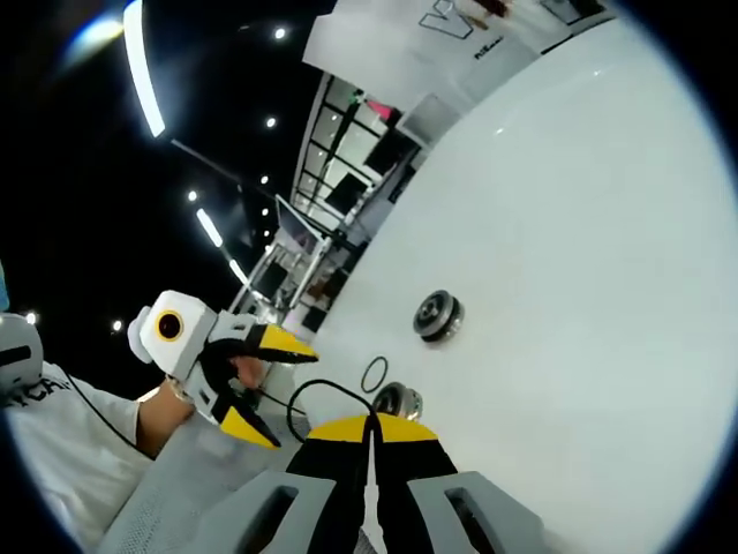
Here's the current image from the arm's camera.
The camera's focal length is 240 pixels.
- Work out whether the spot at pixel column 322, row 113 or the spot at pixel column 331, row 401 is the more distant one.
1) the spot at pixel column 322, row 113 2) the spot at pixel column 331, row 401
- 1
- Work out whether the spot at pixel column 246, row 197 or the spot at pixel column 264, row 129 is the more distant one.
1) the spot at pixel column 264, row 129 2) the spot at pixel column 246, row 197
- 1
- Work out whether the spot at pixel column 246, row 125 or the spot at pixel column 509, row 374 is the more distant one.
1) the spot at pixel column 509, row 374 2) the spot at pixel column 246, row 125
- 2
